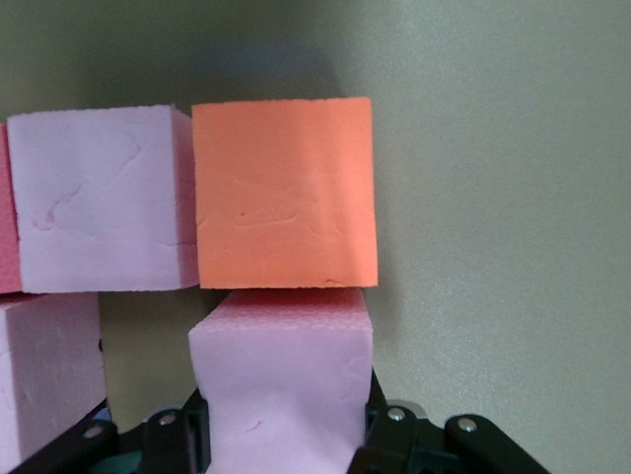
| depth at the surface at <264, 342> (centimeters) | 11 |
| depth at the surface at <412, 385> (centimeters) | 18 |
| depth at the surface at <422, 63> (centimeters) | 17 |
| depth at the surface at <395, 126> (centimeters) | 18 |
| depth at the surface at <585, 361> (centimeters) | 17 |
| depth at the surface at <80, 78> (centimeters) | 19 |
